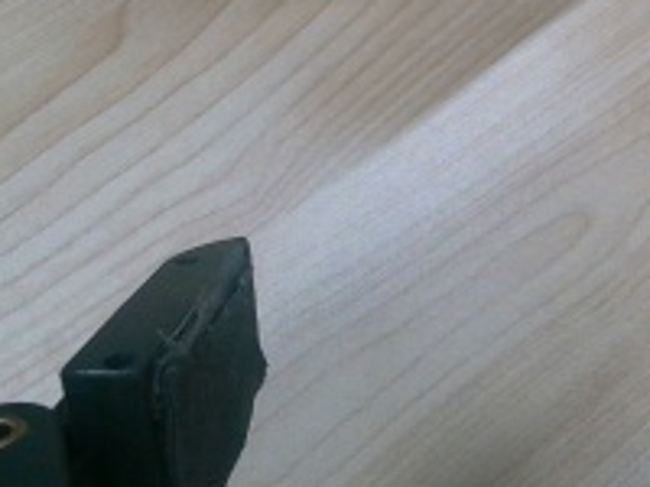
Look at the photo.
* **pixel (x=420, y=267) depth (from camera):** 163 millimeters.
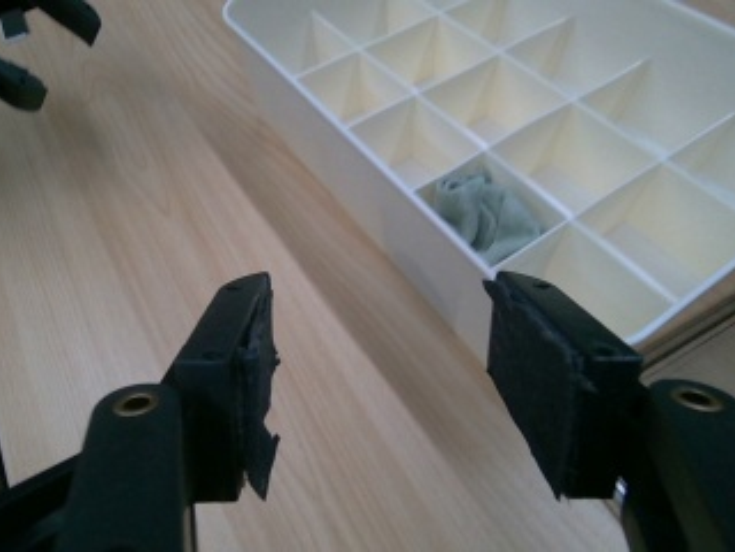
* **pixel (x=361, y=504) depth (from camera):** 216 millimeters.
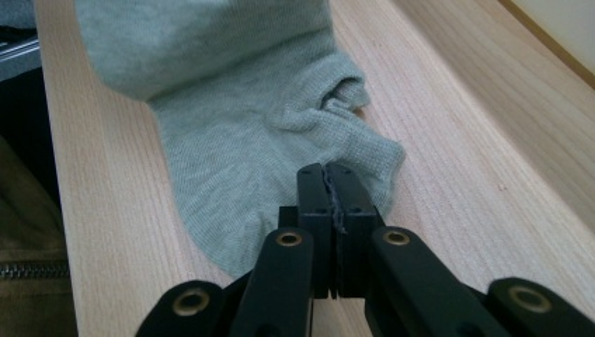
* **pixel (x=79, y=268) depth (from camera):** 113 millimeters.
